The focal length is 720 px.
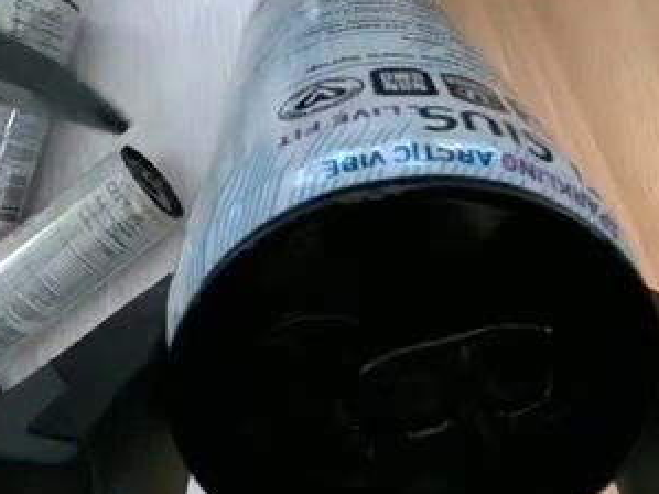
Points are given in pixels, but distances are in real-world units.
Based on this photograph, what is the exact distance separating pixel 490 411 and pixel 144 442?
0.125 ft

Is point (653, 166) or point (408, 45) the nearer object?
point (408, 45)

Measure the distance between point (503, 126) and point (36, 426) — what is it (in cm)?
5.6

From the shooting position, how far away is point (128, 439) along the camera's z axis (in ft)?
0.242

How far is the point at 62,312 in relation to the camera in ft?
1.385

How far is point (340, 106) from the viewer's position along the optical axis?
3.23 inches

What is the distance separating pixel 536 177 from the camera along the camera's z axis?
72 millimetres

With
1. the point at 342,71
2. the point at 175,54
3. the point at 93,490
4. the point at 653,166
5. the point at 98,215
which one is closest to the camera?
the point at 93,490

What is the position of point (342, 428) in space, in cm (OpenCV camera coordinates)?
(0.1, 2.0, 8.2)

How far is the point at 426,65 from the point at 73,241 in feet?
1.131

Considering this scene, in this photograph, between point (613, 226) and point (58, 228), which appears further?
point (58, 228)

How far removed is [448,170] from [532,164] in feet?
0.036

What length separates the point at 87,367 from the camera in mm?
75

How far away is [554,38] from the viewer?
0.912 ft

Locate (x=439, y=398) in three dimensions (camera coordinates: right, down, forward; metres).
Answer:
(0.012, 0.017, 0.081)

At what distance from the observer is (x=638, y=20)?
10.79 inches

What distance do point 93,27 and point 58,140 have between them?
3.10 inches

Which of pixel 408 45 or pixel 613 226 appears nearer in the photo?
pixel 613 226

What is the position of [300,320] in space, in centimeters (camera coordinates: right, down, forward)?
(-0.3, 0.8, 7.7)

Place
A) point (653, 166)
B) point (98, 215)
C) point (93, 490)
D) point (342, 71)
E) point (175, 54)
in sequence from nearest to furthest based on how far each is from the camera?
point (93, 490) → point (342, 71) → point (653, 166) → point (98, 215) → point (175, 54)

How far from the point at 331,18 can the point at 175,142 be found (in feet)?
1.158

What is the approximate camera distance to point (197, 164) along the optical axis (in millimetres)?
450

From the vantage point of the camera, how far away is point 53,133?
46.3 cm
